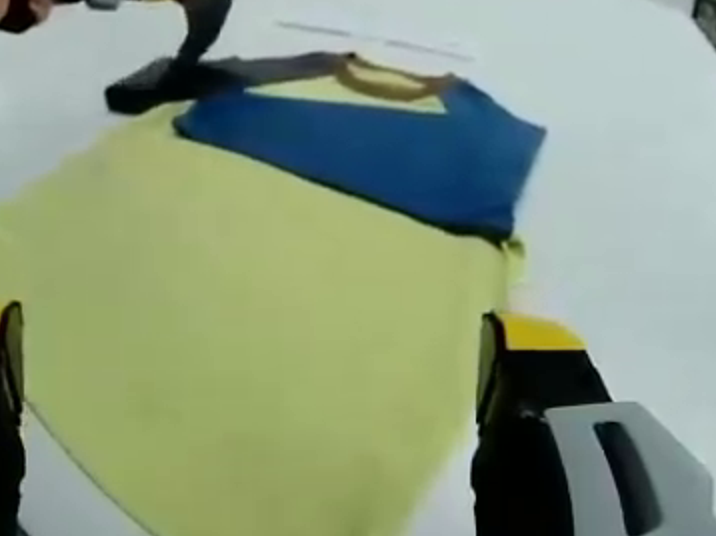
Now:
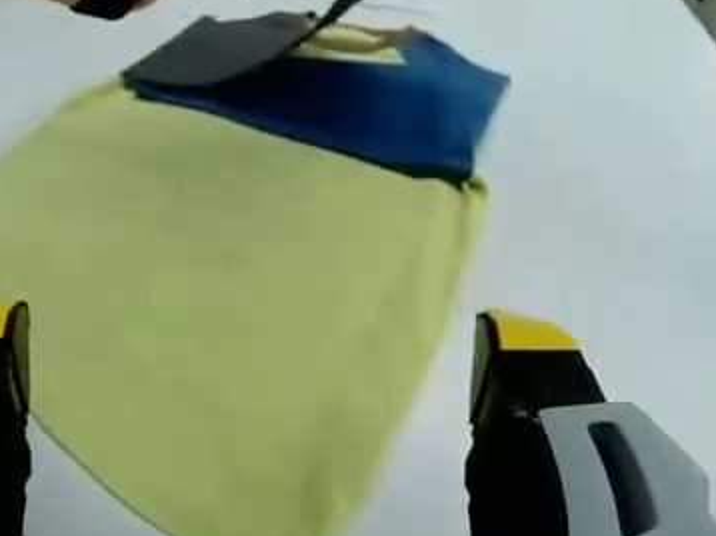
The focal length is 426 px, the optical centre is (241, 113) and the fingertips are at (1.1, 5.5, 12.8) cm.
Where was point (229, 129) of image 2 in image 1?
[265, 172]
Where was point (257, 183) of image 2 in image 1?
[292, 228]
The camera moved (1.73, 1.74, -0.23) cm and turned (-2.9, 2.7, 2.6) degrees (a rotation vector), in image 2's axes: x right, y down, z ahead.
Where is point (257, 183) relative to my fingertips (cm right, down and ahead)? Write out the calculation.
Match in image 1: (292, 228)
Lens distortion: too large to triangulate
Depth by eye ≈ 27.0 cm
Right of the camera = (x − centre x) × depth / focal length = (257 − 241) × 27.0 / 426 = 1.0 cm
Down from the camera = (y − centre y) × depth / focal length = (183 − 113) × 27.0 / 426 = 4.4 cm
From the fingertips = (right, down, depth) − fingertips = (1.0, 4.4, 27.0) − (1.1, 5.5, 12.8) = (-0.1, -1.1, 14.2) cm
If I closed now, would that point be between the fingertips? no
